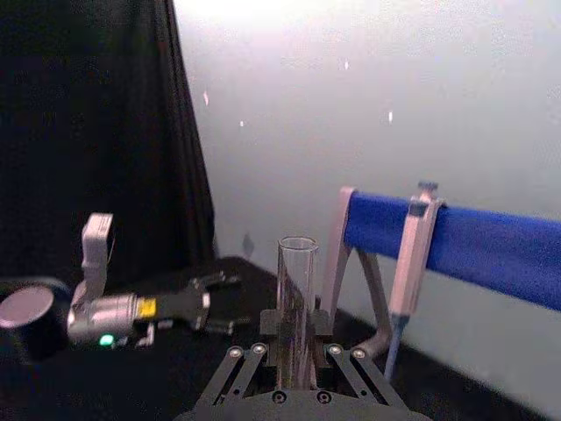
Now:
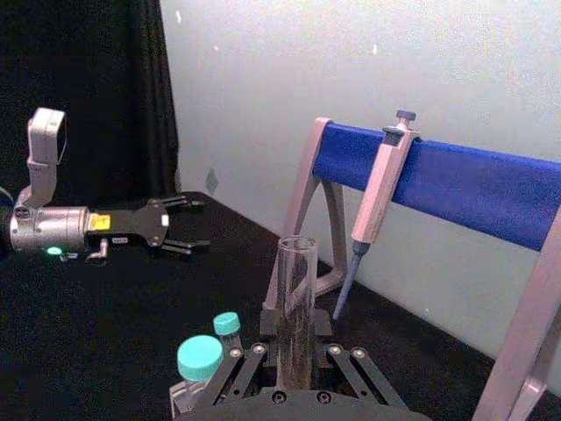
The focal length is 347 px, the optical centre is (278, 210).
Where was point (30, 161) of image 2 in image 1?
[84, 264]
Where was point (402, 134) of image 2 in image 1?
[427, 205]
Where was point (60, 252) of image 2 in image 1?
[111, 341]
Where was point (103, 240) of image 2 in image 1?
[150, 326]
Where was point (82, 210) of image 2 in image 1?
[130, 297]
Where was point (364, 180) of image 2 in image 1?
[395, 247]
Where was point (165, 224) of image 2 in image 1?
[206, 304]
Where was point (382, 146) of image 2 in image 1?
[408, 217]
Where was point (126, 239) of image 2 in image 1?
[171, 323]
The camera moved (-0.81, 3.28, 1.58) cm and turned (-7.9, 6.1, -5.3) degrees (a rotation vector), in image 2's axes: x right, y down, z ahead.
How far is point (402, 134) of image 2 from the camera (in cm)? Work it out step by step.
Match in image 1: (427, 205)
Lens distortion: small
Without the rotation = (427, 205) rotated by (7.9, -6.1, 5.3) degrees = (388, 170)
Disparity in y = 170 - 134 = 36 px
Pixels from centre = 170 - 210 = -40 px
Depth = (focal length * move down - pixels from centre * move ahead) / disparity = (347 * 3.28 - (-40) * 1.58) / 36 = (1138.16 - (-63.2)) / 36 = 1201.36 / 36 = 33.4 cm
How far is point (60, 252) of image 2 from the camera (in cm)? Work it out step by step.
Match in image 1: (111, 341)
Lens distortion: small
Without the rotation = (111, 341) rotated by (7.9, -6.1, 5.3) degrees = (61, 277)
Disparity in y = 277 - 252 = 25 px
Pixels from centre = 277 - 210 = 67 px
Depth = (focal length * move down - pixels from centre * move ahead) / disparity = (347 * 3.28 - 67 * 1.58) / 25 = (1138.16 - 105.86) / 25 = 1032.3 / 25 = 41.3 cm
